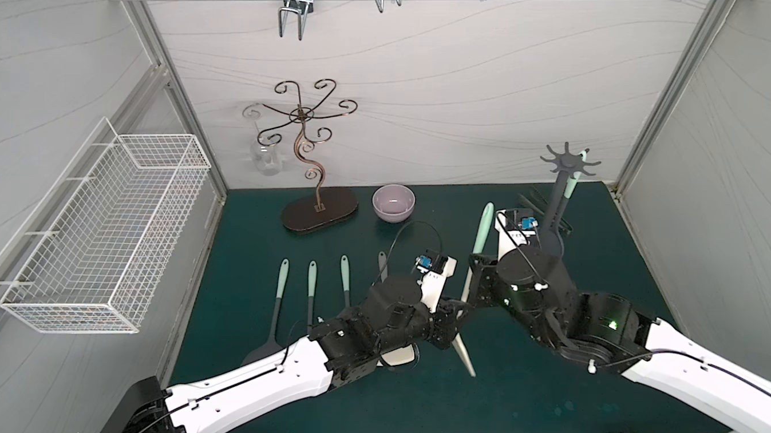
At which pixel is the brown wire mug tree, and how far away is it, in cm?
(327, 209), 115.9 cm
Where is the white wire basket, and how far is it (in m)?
(92, 250), 0.695 m
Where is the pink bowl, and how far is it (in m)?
(394, 203), 1.143 m
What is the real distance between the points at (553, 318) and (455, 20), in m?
0.684
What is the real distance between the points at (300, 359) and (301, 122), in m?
0.586
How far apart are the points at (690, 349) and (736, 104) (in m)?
0.678
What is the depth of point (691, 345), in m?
0.452
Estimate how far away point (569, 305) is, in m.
0.482
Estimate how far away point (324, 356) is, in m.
0.533
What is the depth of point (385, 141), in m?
1.160
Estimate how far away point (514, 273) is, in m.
0.475
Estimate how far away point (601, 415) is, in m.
0.842
